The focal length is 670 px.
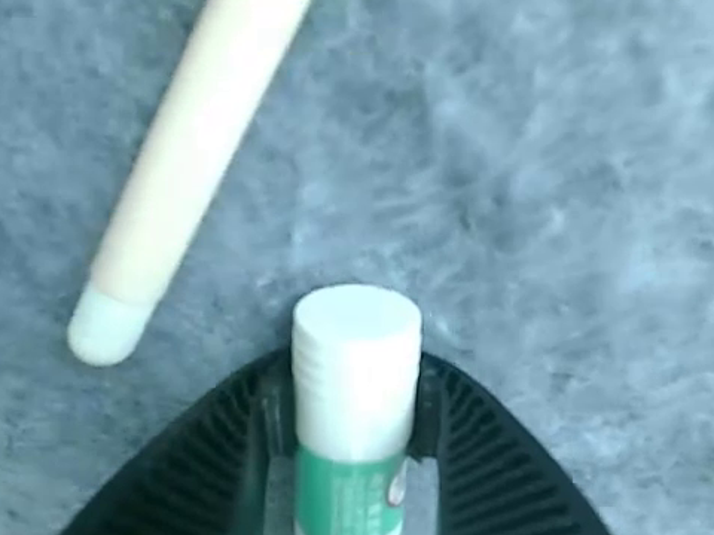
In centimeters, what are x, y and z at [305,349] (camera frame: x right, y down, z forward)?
(-0.8, 1.2, 10.1)

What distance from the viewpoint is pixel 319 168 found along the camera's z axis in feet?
0.35

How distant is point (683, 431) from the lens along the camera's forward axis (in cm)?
12.2

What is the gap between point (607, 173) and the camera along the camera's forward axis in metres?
0.10

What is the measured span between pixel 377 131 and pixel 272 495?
7.0 centimetres

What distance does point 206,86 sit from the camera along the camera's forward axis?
9.2 cm

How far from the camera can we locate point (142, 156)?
0.325ft

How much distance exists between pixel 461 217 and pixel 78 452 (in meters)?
0.09

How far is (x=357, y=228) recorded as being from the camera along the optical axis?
10.9 cm

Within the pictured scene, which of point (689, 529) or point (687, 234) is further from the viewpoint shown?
point (689, 529)

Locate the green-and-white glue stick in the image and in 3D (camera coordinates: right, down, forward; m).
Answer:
[356, 396], at (0.000, 0.019, 0.101)

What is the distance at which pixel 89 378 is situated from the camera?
0.12 meters

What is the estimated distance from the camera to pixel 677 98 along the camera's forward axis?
0.10 m

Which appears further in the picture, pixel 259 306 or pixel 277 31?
pixel 259 306

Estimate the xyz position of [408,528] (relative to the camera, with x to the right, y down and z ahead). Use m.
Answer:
(0.010, 0.052, 0.136)

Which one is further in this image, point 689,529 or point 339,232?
point 689,529

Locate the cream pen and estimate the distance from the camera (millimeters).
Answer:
(217, 97), 92 millimeters

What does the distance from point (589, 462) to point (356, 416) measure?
0.05 metres
